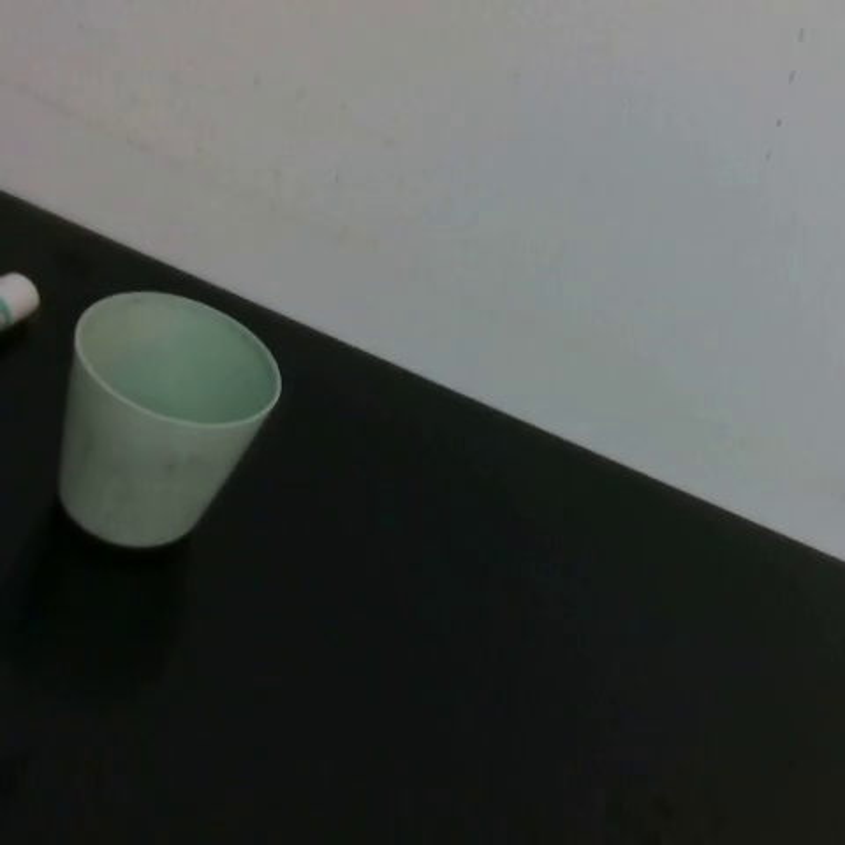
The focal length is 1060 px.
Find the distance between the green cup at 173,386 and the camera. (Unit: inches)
18.2 in.
